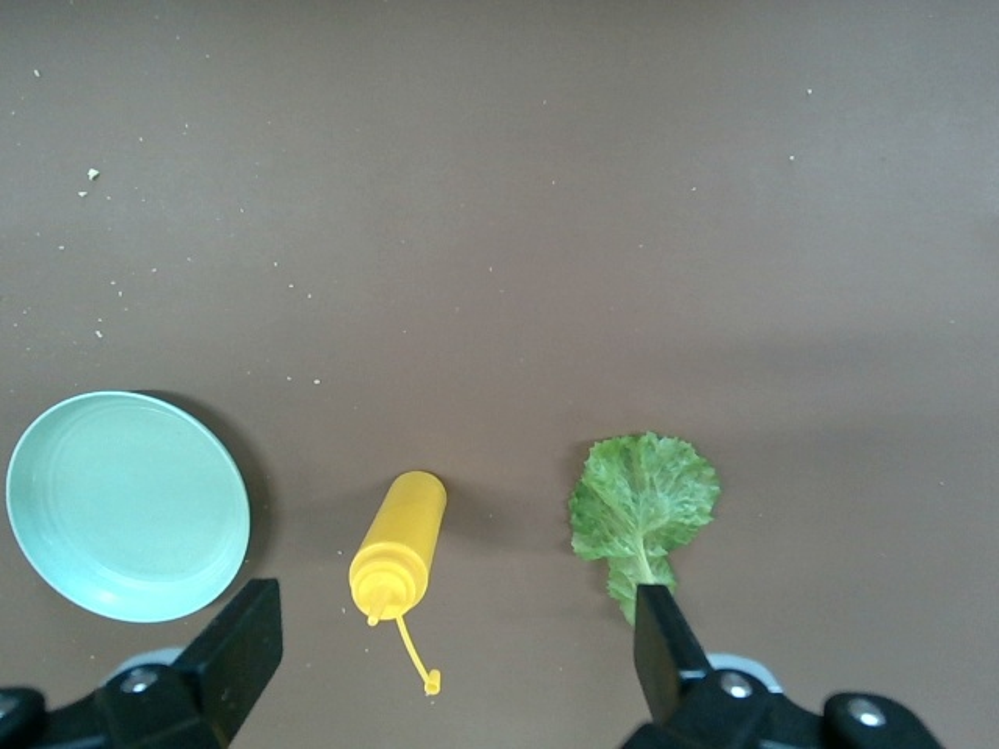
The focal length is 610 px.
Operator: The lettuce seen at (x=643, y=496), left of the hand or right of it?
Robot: Right
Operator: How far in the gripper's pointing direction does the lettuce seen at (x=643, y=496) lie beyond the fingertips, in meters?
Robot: 0.298m
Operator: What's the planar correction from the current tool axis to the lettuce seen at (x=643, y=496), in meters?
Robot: 0.123m right, then 0.068m down
